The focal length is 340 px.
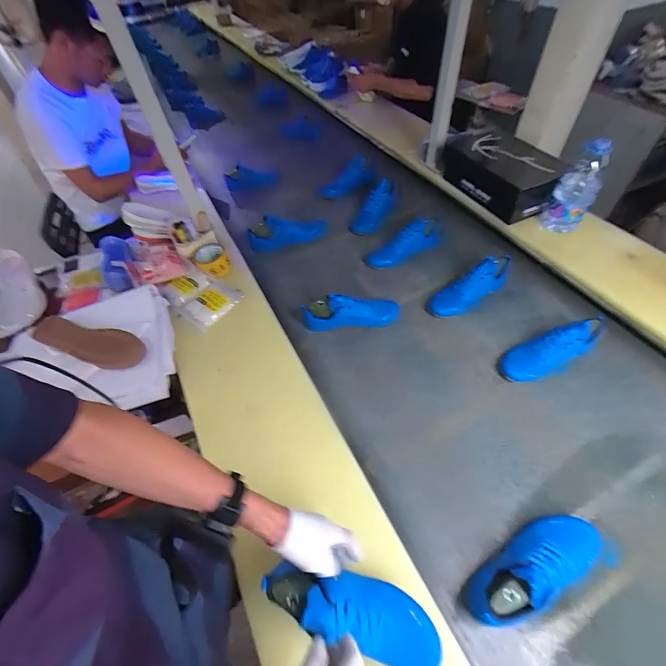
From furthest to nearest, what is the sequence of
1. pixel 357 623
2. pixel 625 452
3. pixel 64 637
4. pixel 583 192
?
pixel 583 192, pixel 625 452, pixel 357 623, pixel 64 637

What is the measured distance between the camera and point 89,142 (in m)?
1.280

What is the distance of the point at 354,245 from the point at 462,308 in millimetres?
404

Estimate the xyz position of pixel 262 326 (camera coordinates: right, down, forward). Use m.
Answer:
(-0.180, -0.015, 0.875)

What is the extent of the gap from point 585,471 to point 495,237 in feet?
2.391

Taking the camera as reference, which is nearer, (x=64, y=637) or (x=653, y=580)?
(x=64, y=637)

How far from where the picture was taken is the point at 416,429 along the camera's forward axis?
0.753 m

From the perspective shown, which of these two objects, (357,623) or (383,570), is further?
(383,570)

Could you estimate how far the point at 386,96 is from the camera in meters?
1.693

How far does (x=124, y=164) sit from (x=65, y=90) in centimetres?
27.8

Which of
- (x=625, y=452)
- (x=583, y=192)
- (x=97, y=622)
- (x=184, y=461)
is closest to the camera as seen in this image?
(x=97, y=622)

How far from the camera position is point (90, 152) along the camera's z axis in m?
1.292

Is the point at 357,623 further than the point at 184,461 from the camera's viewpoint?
Yes

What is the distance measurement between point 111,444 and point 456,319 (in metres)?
0.816

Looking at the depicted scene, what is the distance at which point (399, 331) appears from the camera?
2.957 feet

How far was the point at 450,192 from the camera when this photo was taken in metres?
1.238

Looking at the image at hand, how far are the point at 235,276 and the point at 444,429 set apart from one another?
67.4 centimetres

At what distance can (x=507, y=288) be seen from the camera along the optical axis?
1028 millimetres

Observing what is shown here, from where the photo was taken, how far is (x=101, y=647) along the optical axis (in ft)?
0.785

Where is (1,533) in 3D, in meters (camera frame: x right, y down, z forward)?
(-0.196, 0.118, 0.202)

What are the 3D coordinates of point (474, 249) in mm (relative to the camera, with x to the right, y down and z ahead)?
(454, -269, 1101)

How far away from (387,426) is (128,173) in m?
1.348

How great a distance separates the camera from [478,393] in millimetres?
787
